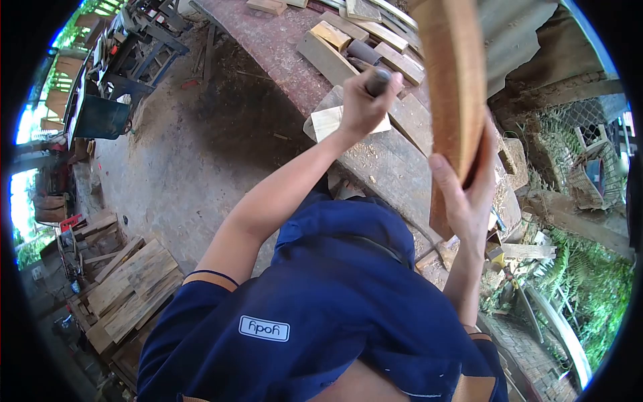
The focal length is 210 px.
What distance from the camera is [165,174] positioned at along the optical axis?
50.39 inches

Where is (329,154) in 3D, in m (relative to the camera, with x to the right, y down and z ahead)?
(0.003, -0.069, 0.289)

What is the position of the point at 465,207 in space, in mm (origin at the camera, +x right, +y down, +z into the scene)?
(141, 5, 177)

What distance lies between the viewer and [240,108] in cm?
120.1

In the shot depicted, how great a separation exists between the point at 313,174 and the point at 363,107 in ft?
0.39

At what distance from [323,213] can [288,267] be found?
0.18 m

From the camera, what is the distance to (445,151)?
6.85 inches

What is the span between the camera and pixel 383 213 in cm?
38.5

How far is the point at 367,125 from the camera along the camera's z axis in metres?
0.27

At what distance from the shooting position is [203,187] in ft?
4.17

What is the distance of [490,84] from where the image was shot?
709 mm

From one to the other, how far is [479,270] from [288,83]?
69.3 cm

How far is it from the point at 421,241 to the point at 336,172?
2.420 ft

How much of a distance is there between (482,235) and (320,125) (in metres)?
0.39

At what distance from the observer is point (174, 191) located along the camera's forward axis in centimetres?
129.1

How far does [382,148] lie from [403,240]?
0.22 m

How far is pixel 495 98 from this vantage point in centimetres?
104.0

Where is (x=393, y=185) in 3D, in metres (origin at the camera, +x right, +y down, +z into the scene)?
(0.157, -0.041, 0.473)
